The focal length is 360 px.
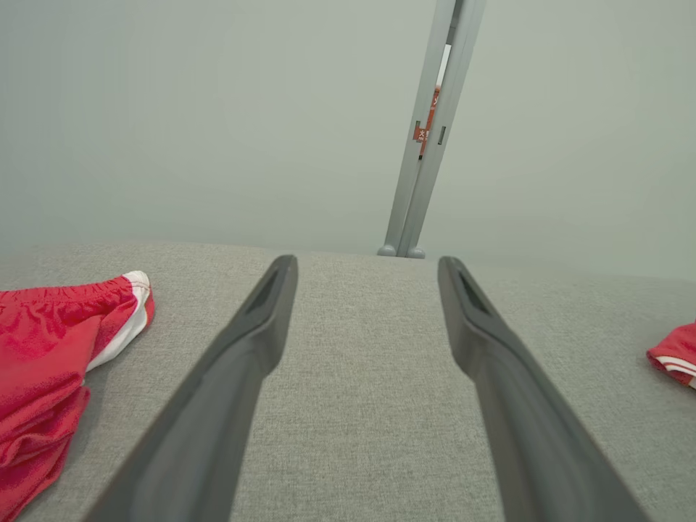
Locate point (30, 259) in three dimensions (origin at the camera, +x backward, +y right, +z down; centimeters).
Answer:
(-34.5, -31.4, -0.2)

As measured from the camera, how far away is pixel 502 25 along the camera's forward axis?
57.4 cm

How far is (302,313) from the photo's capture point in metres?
0.311

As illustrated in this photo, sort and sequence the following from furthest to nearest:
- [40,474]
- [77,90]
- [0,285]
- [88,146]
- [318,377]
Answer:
[88,146], [77,90], [0,285], [318,377], [40,474]

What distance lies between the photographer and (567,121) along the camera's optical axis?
66.8 cm

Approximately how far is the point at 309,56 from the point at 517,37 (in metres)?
0.362

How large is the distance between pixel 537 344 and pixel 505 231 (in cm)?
51.6

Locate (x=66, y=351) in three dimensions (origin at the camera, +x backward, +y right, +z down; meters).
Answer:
(-0.195, -0.155, 0.050)

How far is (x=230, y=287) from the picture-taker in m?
0.333

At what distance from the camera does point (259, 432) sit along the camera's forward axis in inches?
8.40

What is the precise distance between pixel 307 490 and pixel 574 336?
29.0 centimetres

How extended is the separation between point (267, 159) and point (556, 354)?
54.9cm

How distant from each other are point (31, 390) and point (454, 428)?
0.237 metres

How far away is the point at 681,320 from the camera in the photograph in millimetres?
412

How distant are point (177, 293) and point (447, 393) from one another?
0.239m

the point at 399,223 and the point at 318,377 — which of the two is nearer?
the point at 318,377

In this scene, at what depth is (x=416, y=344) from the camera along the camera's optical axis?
29.7 cm

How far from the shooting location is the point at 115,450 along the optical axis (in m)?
0.193

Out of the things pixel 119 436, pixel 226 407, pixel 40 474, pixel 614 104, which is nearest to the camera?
pixel 226 407

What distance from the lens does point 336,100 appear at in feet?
2.007

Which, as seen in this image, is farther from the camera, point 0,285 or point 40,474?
point 0,285

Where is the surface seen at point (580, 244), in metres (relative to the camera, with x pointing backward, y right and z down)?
(-0.819, 0.554, -0.039)
